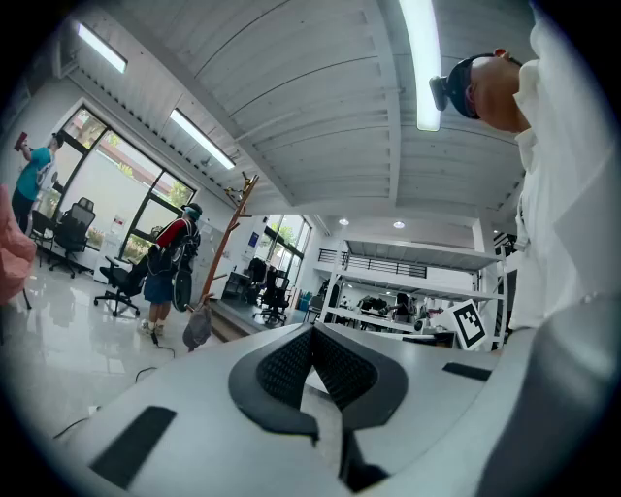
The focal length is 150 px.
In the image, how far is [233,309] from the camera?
308.3 cm

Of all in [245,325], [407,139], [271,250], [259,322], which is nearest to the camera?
[407,139]

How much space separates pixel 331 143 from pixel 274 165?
1100 millimetres

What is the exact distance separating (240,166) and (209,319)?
278.4 cm

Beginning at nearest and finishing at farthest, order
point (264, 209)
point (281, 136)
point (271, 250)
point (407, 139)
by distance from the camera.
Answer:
point (407, 139) → point (281, 136) → point (264, 209) → point (271, 250)

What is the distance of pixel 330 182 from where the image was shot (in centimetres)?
236.7

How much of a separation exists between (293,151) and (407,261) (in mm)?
2303

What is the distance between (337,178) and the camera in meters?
2.23

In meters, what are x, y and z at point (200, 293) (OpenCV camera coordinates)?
(-2.516, 1.013, 2.821)

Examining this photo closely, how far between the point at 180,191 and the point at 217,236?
1506 mm

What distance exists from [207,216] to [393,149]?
4.01 m

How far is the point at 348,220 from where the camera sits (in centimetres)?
761.0

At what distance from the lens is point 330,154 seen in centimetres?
183.0

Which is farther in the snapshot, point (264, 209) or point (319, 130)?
point (264, 209)

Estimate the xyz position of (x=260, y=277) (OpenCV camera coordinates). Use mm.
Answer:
(-1662, 925, 4697)

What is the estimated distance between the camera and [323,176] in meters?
2.27

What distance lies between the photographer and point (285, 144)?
1809mm

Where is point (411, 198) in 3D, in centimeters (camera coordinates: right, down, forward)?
(170.9, -86.0, 211.4)

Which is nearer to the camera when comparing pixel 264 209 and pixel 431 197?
pixel 431 197

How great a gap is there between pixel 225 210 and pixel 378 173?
3755mm

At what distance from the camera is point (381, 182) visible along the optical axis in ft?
6.60

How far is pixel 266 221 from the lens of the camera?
5061mm

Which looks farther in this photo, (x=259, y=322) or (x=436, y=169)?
(x=259, y=322)
